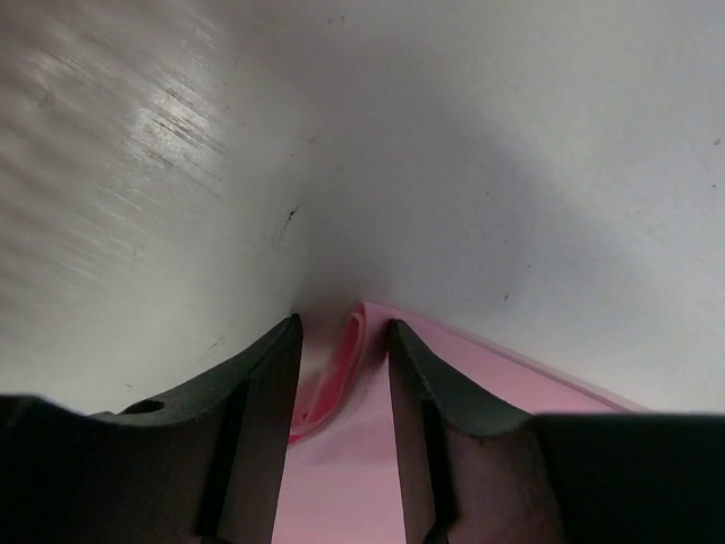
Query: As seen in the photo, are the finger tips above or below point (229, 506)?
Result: Above
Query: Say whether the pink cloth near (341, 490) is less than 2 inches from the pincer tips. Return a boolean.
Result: False
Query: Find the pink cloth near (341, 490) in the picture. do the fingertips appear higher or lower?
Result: Higher
